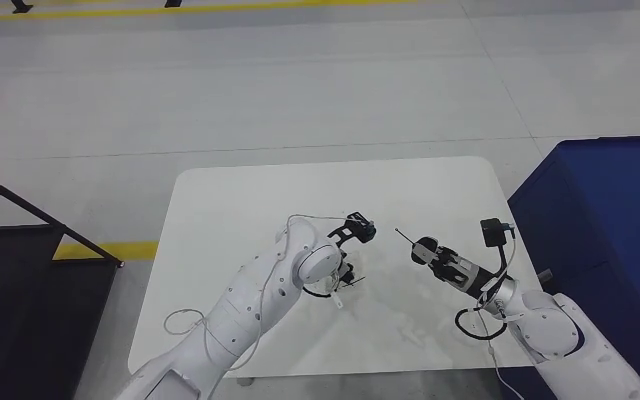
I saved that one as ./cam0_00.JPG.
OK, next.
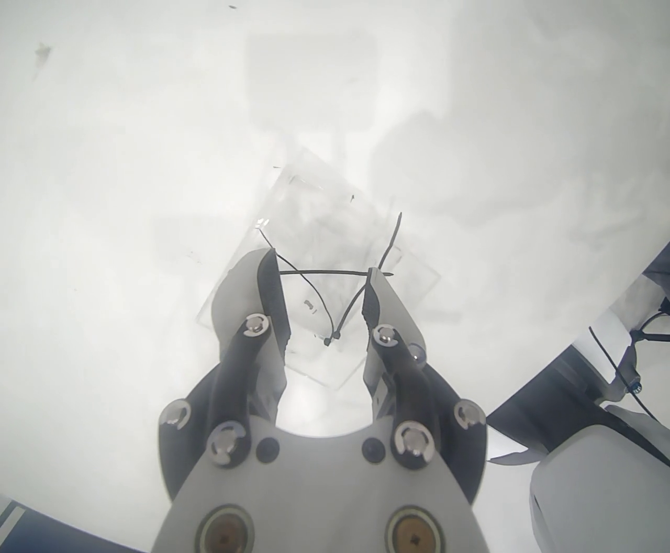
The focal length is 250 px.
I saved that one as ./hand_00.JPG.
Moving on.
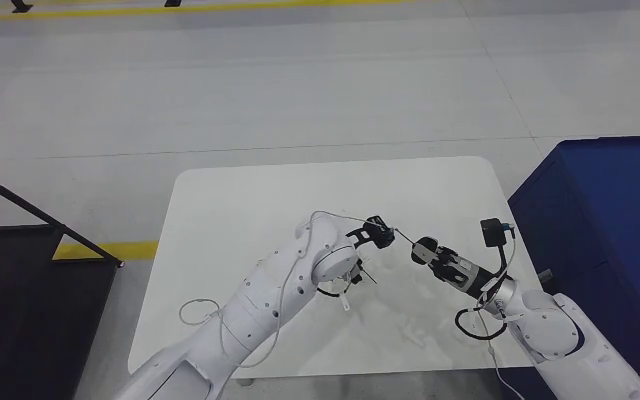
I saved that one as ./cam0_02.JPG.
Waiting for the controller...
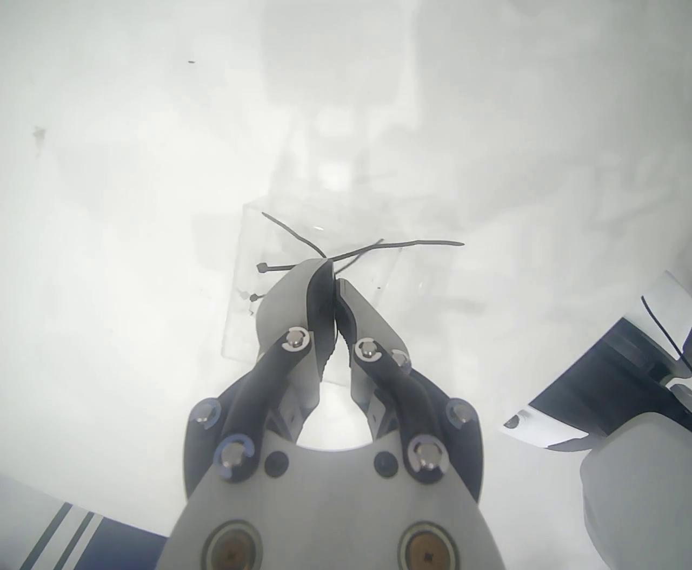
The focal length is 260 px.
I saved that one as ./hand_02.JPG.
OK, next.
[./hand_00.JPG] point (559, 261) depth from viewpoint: 17 centimeters.
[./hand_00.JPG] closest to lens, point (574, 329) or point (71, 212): Point (71, 212).
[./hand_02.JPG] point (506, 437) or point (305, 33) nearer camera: Point (305, 33).
